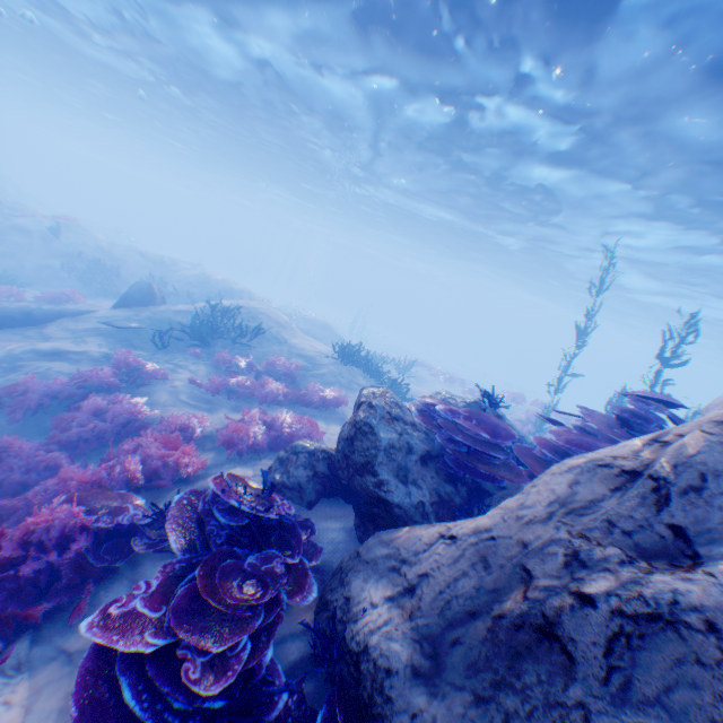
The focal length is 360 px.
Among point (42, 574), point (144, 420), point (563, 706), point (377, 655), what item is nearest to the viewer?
point (563, 706)

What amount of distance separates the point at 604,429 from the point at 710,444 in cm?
298

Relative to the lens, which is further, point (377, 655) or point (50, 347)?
point (50, 347)

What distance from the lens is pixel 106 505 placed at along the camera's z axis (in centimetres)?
445

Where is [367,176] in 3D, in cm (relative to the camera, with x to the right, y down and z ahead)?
(43, -1268, 2481)

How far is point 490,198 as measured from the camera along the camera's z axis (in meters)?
20.8

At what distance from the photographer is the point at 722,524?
2482 millimetres

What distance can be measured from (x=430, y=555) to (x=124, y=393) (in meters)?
7.91

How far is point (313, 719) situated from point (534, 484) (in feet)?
8.96

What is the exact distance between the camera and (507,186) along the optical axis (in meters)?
18.5

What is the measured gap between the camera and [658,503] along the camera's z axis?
273 centimetres

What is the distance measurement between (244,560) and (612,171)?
1744cm

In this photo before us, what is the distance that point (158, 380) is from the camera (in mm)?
9656

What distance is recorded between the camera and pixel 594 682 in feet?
7.33

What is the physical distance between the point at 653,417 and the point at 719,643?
403cm

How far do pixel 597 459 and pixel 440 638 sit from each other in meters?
2.10

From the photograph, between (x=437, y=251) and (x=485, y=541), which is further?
(x=437, y=251)

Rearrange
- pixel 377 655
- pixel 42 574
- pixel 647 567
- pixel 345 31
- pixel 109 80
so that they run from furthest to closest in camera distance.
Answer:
pixel 109 80, pixel 345 31, pixel 42 574, pixel 377 655, pixel 647 567

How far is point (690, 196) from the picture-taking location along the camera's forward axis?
13555 millimetres

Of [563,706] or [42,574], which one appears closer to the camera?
[563,706]

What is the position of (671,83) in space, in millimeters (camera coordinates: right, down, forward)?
(7774, -6981, 9062)

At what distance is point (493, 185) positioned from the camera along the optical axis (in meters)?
19.0

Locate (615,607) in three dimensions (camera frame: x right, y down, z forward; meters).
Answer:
(1.63, 1.58, 2.32)
